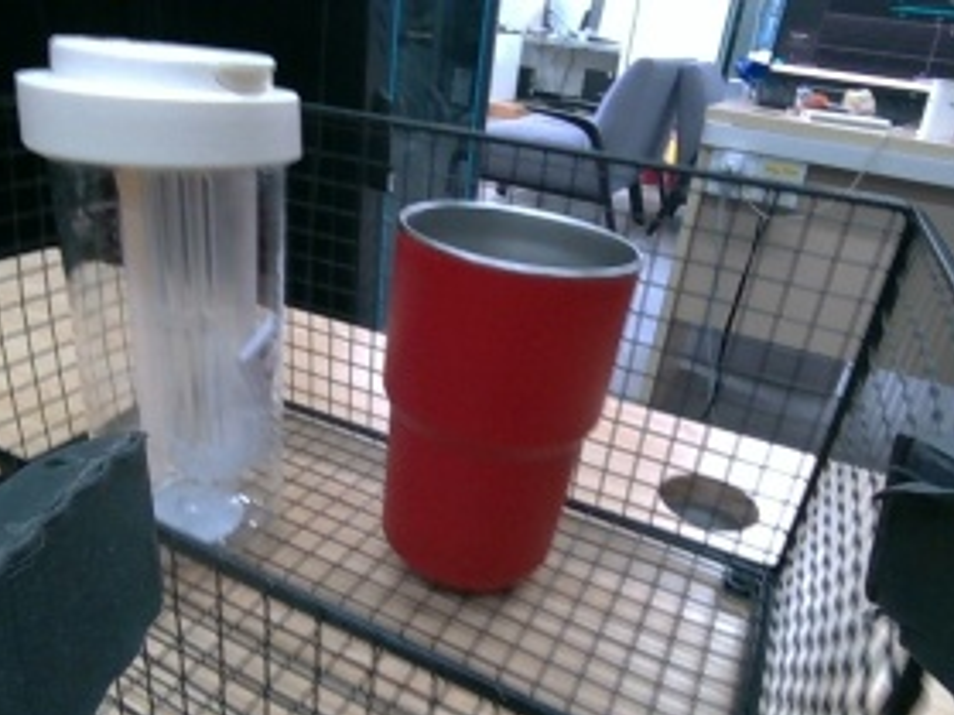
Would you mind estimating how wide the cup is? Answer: 7.5 cm.
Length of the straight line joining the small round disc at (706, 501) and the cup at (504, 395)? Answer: 18.6 cm.
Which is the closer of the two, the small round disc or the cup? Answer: The cup.
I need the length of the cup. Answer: 15.0 cm.
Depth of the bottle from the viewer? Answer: 24.0 cm.
